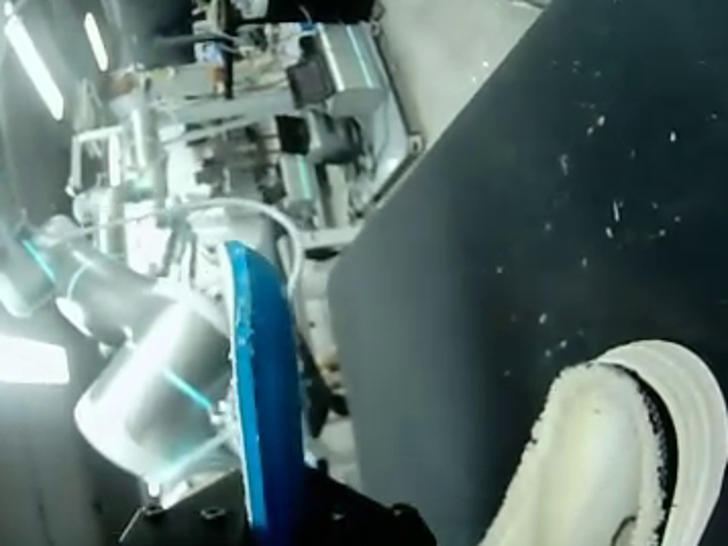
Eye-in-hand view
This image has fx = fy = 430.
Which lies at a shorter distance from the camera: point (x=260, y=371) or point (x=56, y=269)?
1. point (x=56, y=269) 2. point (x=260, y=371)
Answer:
2
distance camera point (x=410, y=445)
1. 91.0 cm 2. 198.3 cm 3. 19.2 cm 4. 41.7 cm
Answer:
4
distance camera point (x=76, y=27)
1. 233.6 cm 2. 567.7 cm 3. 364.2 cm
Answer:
3
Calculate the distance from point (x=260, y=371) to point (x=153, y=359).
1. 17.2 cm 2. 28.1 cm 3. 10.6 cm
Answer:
2
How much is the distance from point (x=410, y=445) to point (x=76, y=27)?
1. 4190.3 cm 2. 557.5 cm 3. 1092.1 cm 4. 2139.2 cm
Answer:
2
